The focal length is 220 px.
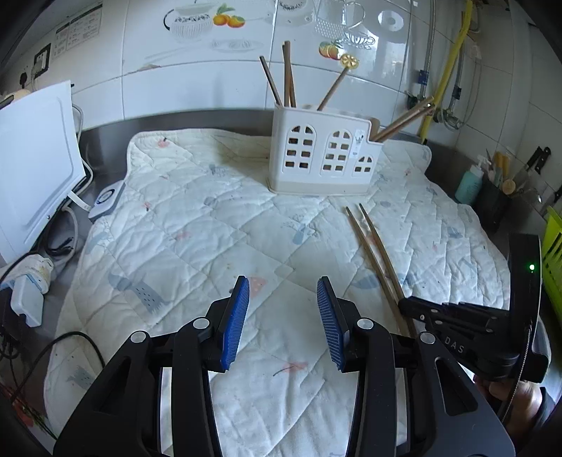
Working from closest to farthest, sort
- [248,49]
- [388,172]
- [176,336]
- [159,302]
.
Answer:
[176,336] < [159,302] < [248,49] < [388,172]

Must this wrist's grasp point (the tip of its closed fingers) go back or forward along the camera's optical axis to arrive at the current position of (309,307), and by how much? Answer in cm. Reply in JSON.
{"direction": "forward", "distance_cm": 7.1}

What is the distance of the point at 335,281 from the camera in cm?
22.9

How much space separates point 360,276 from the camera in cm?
23.7

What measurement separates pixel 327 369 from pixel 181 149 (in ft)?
1.48

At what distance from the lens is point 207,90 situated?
0.37 meters

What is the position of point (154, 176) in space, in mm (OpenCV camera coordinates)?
(-252, -99, 365)

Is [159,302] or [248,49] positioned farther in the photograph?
[248,49]

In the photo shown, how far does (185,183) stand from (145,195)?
7.6cm

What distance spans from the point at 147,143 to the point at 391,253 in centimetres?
49.6

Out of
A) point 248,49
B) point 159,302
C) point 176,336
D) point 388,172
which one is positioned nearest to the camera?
point 176,336

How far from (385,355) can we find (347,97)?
520mm

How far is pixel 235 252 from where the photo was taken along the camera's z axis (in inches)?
9.63

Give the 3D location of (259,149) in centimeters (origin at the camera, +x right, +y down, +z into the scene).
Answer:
(-4.9, -16.1, 42.9)

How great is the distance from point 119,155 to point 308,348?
53.8 cm

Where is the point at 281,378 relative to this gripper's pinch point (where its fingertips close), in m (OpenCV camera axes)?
(-0.001, 0.087, 0.013)

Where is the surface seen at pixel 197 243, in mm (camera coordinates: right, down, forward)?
(-103, 20, 248)

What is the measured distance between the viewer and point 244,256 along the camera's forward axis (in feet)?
0.79

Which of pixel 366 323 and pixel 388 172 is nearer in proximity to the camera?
pixel 366 323

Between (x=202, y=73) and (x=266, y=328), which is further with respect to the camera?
(x=202, y=73)

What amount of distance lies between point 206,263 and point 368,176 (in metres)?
0.32

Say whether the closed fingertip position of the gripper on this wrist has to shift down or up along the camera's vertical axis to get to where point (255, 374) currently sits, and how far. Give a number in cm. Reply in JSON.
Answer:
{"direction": "down", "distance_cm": 8.3}

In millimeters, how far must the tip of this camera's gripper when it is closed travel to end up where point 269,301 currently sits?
81

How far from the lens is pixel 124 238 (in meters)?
0.23

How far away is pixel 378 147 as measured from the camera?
33.9 centimetres

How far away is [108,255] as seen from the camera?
0.21m

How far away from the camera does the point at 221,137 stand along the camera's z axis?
405mm
